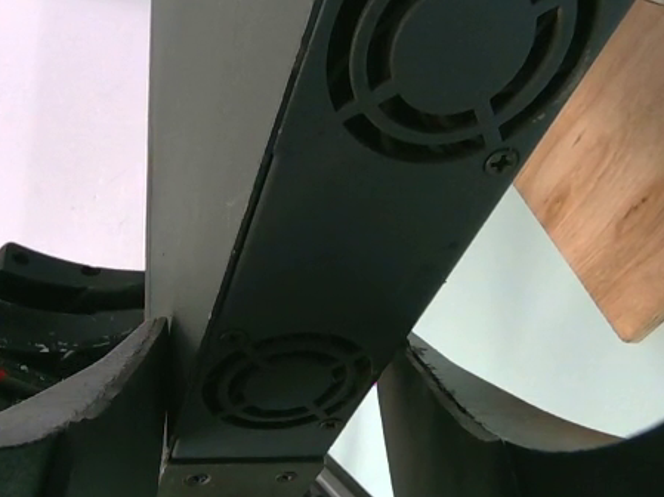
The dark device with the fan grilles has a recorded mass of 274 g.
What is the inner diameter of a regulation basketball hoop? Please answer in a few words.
18 inches (about 46 cm)

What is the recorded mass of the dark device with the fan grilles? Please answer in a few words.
274 g

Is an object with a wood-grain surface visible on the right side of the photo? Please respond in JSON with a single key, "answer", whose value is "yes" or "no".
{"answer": "yes"}

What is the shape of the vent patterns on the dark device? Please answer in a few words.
Circular, with concentric rings

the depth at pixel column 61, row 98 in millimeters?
roughly 872 mm

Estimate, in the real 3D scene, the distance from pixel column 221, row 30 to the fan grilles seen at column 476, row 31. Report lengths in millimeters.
roughly 66 mm

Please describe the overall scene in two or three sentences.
A dark, elongated device with two fan grilles and several screws extends diagonally across the view, between two dark gripper fingers with rough, greyish edges. A piece with a light brown wood grain lies on a pale surface at the right. A curved black object is partly visible at the left, against a pale background.

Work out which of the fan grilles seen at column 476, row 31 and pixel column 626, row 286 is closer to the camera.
the fan grilles seen at column 476, row 31

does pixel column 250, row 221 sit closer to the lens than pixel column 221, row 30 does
yes

